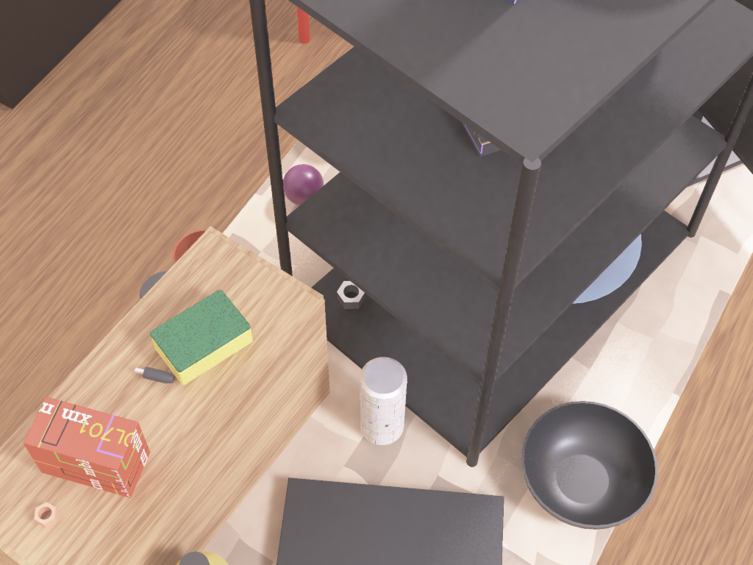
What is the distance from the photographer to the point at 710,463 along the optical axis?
2203 mm

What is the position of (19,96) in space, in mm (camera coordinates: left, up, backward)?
(833, 433, -2655)

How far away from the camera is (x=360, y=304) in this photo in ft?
4.813

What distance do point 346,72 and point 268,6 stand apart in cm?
174.7

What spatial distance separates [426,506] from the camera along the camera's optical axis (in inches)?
51.72

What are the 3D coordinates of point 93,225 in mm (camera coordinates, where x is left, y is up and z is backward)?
(618, 125, -2486)

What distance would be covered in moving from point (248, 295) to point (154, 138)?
1.479 m

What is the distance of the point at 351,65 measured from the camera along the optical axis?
1181mm

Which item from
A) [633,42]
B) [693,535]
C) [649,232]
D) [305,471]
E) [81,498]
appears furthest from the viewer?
[693,535]

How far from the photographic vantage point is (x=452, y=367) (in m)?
1.424

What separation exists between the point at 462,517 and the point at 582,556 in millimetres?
145

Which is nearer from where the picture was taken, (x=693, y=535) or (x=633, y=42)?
(x=633, y=42)

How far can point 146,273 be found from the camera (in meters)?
2.422

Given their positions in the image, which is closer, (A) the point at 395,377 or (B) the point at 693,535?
(A) the point at 395,377

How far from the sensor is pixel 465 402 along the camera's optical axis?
1.399 m

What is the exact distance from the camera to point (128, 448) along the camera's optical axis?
1.059m

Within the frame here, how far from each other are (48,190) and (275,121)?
4.989 ft
